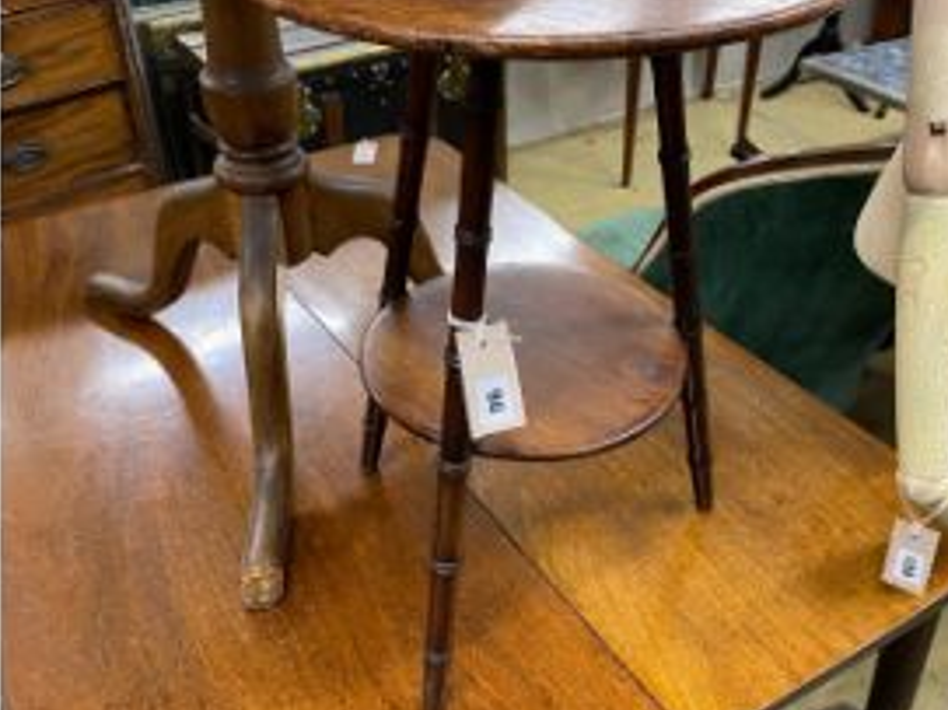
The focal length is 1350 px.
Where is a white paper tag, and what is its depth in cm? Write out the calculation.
Pixel: (491, 379)
Opposite edges: (480, 327), (498, 431)
Size in pixels = √((498 - 480)² + (431 - 327)²) = 106 px
True size ≈ 8.7 cm
Distance from the camera = focal length × true size / size in pixels = 1350 × 8.7 / 106 = 110.8 cm
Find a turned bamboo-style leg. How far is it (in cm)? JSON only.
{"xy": [456, 403], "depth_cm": 111.3}
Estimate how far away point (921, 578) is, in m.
1.33
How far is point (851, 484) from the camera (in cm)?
147.9
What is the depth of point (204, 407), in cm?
162.4
